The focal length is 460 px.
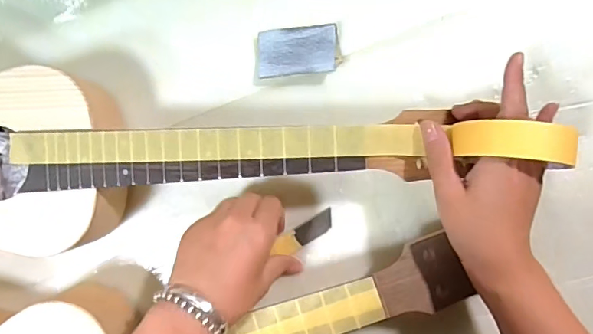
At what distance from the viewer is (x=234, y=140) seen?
0.352 metres

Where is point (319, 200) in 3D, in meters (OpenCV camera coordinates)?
(0.020, 0.030, 0.410)

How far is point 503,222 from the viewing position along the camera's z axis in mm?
308

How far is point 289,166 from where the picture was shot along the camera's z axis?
0.351 metres

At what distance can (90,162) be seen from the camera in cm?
35.4

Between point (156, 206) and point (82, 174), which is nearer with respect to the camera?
point (82, 174)

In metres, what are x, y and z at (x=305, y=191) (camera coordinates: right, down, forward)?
(0.008, 0.022, 0.412)

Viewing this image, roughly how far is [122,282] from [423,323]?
27.7 cm

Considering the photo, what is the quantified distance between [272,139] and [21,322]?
243mm

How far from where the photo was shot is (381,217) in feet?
1.317

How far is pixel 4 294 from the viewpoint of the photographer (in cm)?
43.0

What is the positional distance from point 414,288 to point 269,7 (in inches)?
10.71

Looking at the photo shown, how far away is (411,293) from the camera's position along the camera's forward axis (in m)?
0.356

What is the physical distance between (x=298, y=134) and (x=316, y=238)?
10.7cm

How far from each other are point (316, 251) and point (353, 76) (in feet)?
0.516

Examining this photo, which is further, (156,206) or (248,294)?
(156,206)

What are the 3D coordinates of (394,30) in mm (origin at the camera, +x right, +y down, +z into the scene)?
(87, -122, 409)

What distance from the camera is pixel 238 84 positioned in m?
0.412

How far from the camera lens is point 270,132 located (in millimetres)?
350

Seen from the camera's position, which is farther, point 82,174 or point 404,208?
point 404,208

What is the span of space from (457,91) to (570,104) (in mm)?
95
